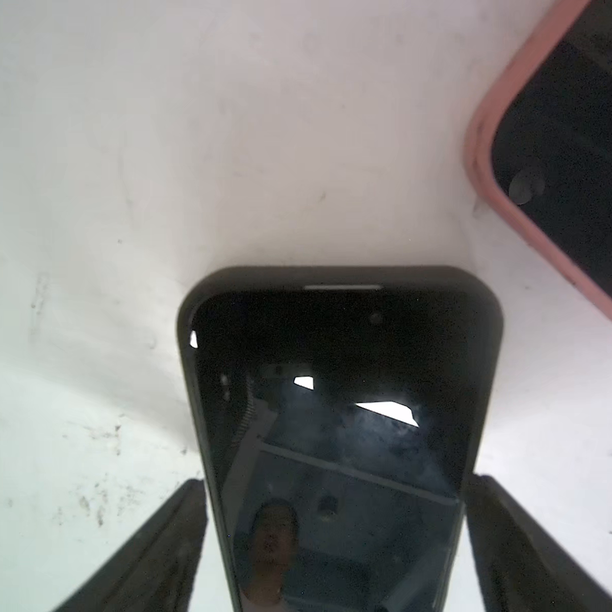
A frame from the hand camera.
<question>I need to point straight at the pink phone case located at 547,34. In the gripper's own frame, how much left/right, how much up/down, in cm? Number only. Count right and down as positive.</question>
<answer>(3.6, -10.0)</answer>
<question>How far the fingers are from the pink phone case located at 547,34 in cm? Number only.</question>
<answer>10.6</answer>
